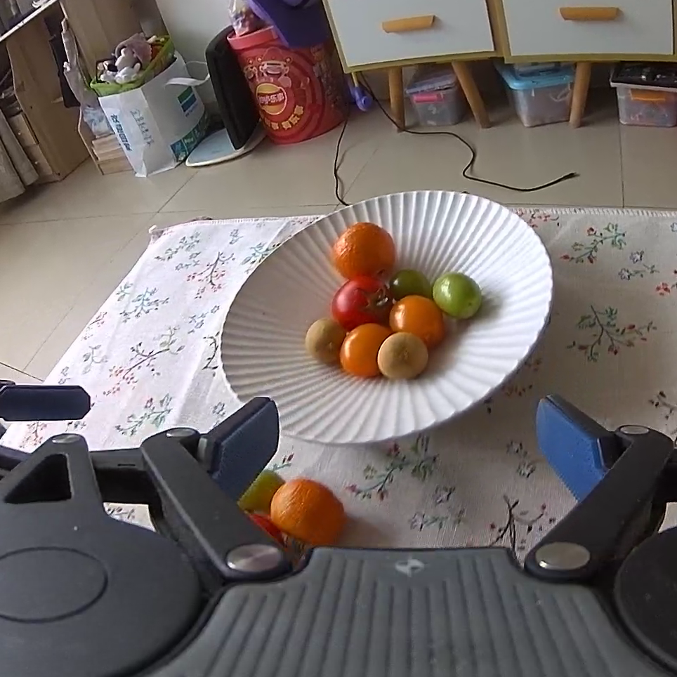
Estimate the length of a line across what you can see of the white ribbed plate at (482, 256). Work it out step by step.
Actual size ~ 20.0 cm
Edge pixels: (225, 376), (550, 260)
Size in pixels = sqrt((550 - 225)**2 + (376 - 260)**2) = 345 px
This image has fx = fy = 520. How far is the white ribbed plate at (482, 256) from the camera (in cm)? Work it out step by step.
Depth = focal length * actual size / size in pixels = 520 * 20.0 / 345 = 30.1 cm
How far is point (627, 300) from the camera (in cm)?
31.4
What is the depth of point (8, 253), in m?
1.471
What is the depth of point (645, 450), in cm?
8.3
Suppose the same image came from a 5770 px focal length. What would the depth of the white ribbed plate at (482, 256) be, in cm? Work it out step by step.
Depth = focal length * actual size / size in pixels = 5770 * 20.0 / 345 = 334.5 cm
